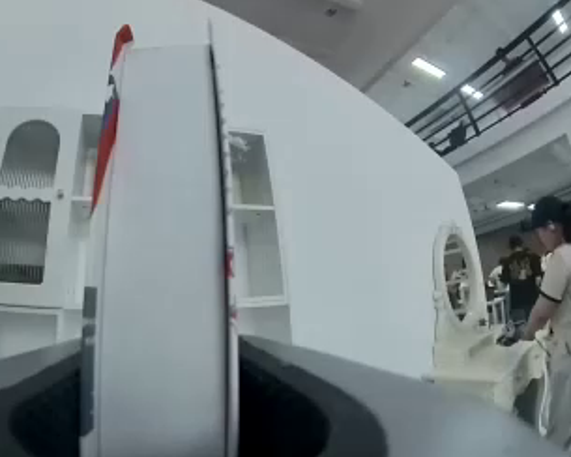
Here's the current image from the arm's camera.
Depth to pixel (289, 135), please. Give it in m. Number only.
1.469
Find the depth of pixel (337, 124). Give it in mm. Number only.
1720
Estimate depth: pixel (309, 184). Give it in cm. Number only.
144.2
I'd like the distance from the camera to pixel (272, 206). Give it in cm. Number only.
100.8
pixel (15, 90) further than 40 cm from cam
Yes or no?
Yes.
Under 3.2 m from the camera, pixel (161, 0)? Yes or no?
Yes.
